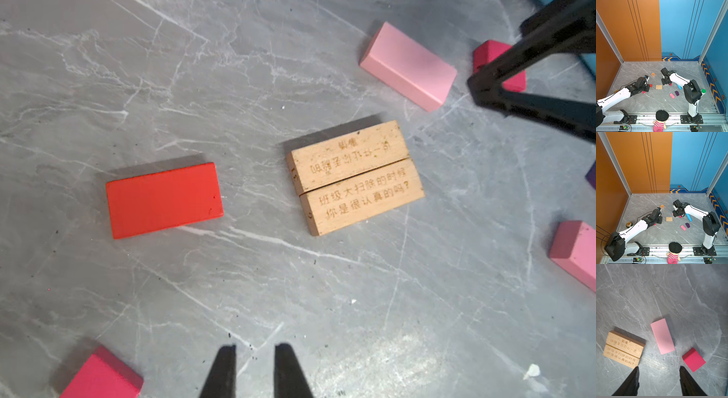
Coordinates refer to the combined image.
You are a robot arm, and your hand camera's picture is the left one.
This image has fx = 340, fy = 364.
The Euclidean distance from the gripper fingertips to the magenta cube at pixel (96, 396) is 11.7 cm.
